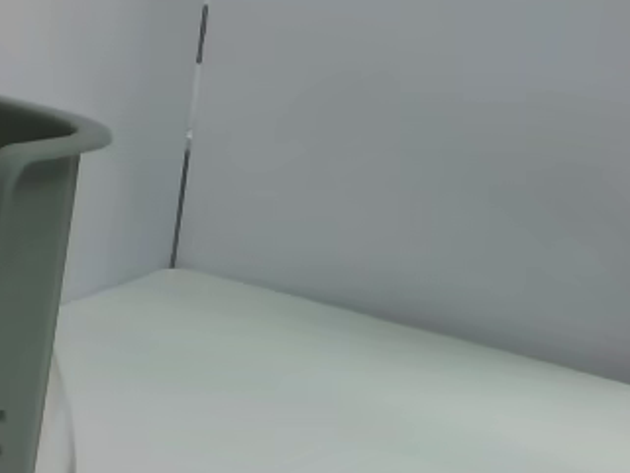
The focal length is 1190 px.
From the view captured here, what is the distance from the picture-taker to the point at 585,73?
0.84 m

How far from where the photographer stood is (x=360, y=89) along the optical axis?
889mm

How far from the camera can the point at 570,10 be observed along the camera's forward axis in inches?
32.97

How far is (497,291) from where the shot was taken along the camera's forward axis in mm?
882

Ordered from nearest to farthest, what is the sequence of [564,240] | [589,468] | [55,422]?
[55,422]
[589,468]
[564,240]

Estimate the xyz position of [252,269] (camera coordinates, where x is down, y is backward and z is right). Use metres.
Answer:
(0.026, -0.937, -0.049)

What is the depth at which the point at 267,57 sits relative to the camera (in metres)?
0.91

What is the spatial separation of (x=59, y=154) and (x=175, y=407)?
0.38 m

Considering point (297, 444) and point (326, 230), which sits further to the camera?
point (326, 230)

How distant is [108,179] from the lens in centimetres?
83.7

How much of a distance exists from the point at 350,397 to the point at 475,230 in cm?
21.5

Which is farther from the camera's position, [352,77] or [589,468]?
[352,77]

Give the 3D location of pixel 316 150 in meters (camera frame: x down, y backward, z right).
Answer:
(-0.065, -0.906, 0.001)

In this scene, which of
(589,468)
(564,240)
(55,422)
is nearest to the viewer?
(55,422)

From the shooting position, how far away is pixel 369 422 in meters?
0.68

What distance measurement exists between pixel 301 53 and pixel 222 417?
1.131ft

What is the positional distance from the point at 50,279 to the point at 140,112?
1.816ft

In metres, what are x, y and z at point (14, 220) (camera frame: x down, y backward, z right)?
(-0.004, -0.289, -0.073)

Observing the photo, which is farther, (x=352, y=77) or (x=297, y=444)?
(x=352, y=77)

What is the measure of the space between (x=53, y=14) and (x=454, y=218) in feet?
1.06

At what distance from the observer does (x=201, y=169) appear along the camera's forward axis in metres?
0.94

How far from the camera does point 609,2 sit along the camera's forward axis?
2.722ft

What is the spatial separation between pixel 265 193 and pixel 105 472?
15.72 inches
